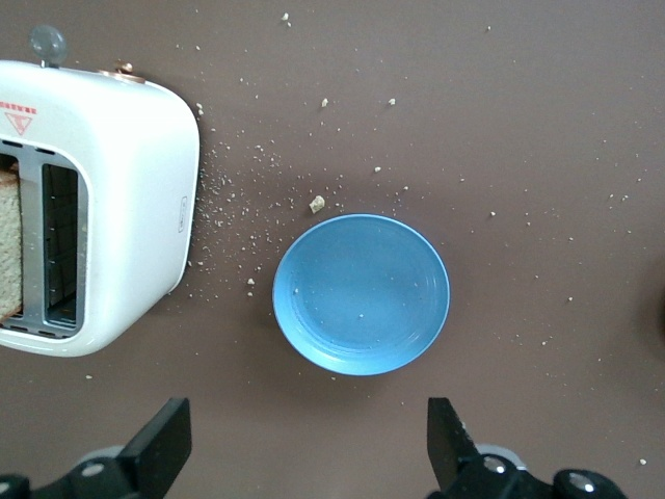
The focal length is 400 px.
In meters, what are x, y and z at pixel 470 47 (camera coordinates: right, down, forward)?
(0.130, -0.201, 0.388)

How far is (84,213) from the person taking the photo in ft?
0.939

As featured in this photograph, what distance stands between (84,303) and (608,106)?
0.513 meters

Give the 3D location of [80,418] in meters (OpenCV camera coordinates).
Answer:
(-0.347, 0.223, 0.542)

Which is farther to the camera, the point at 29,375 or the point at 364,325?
the point at 29,375

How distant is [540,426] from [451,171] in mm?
366

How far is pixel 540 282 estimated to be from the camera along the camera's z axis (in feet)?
1.524

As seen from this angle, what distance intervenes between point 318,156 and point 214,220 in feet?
0.448

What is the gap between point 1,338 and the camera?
31.8 centimetres

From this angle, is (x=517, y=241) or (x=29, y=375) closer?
(x=517, y=241)

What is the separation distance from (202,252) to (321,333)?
16.9cm

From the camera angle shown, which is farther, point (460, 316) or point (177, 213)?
point (460, 316)

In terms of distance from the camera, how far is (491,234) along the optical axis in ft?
1.467

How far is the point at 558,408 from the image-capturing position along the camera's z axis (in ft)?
1.706

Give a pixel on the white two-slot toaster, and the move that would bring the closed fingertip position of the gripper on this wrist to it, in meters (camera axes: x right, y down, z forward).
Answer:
(95, 203), offset (-0.158, -0.098, 0.116)

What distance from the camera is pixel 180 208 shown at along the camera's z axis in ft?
1.297

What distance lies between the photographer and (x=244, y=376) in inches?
20.25

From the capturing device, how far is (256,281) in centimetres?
47.1

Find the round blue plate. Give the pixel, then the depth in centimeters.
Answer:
(361, 293), 46.7 centimeters
